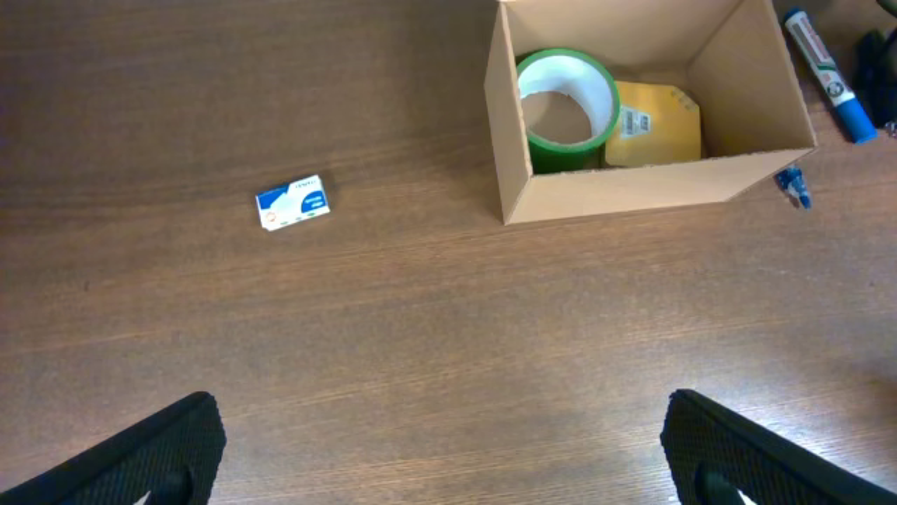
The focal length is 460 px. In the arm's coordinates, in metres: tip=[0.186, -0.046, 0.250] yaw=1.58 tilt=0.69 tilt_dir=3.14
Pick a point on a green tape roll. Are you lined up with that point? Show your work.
Green tape roll: at (562, 70)
Spot straight below the gripper: (444, 376)
Offset right in the image ≈ 0.094 m
Offset up in the image ≈ 0.243 m
Image right, in the arm's axes = (cos(yaw), sin(yaw)) = (cos(1.58), sin(1.58)) = (-0.009, 1.000)
Image up, in the arm's axes = (-sin(yaw), cos(yaw)) = (-1.000, -0.009)
Move = offset right × image right + offset up × image up = 0.094 × (-0.009, 1.000) + 0.243 × (-1.000, -0.009) = (-0.244, 0.092) m
New position = tip + move = (0.186, -0.046) + (-0.244, 0.092) = (-0.058, 0.046) m
Distance to move = √((-0.244)² + 0.092²) = 0.261 m
Lined up (within 0.02 m)? 0.261 ≥ 0.02, so no
